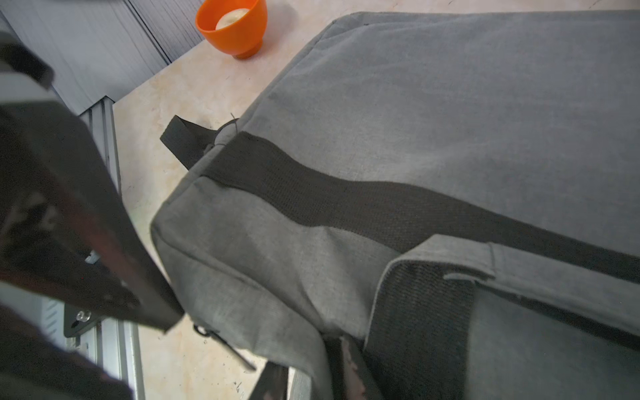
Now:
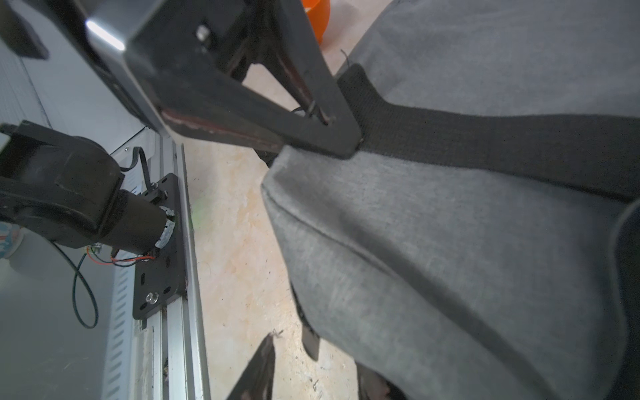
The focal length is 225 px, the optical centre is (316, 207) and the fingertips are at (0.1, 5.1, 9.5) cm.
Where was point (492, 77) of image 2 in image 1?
[362, 139]
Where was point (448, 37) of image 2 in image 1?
[341, 89]
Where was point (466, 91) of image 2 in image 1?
[340, 151]
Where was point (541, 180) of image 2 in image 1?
[361, 234]
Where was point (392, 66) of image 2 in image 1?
[284, 121]
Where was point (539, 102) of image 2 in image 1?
[384, 169]
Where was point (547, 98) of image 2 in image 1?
[390, 165]
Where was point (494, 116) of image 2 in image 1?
[350, 180]
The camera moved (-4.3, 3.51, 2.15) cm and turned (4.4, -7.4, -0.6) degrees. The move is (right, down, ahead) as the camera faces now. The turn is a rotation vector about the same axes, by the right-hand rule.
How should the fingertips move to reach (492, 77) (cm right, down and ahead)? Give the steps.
Match in image 1: (362, 139)
Lens distortion: small
With the camera's turn undone = (362, 139) rotated by (-4.4, 7.4, 0.6) degrees = (393, 156)
Parallax in x = 393 − 492 = -99 px
Pixels from centre = 393 − 316 = 77 px
Depth = (focal length × move right − pixels from centre × move ahead) ÷ parallax = (225 × (-4.3) − 77 × 2.15) ÷ (-99) = (-967.5 − 165.55) ÷ (-99) = -1133.05 ÷ (-99) = 11.4 cm
Right of the camera ≈ 9.0 cm
Down from the camera ≈ -6.2 cm
From the fingertips = (right, down, depth) − fingertips = (9.0, -6.2, 11.4) − (0.1, 5.1, 9.5) = (8.9, -11.3, 1.9) cm
If I closed now, would that point be between the fingertips? no
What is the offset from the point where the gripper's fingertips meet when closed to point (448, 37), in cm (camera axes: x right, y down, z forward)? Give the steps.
Match in image 1: (341, 89)
Lens distortion: small
With the camera's turn undone = (341, 89) rotated by (-4.4, 7.4, 0.6) degrees = (371, 108)
Parallax in x = 371 − 448 = -77 px
Pixels from centre = 371 − 316 = 55 px
Depth = (focal length × move right − pixels from centre × move ahead) ÷ parallax = (225 × (-4.3) − 55 × 2.15) ÷ (-77) = (-967.5 − 118.25) ÷ (-77) = -1085.75 ÷ (-77) = 14.1 cm
Right of the camera ≈ 8.2 cm
Down from the camera ≈ -10.0 cm
From the fingertips = (right, down, depth) − fingertips = (8.2, -10.0, 14.1) − (0.1, 5.1, 9.5) = (8.1, -15.1, 4.6) cm
If I closed now, would that point be between the fingertips? no
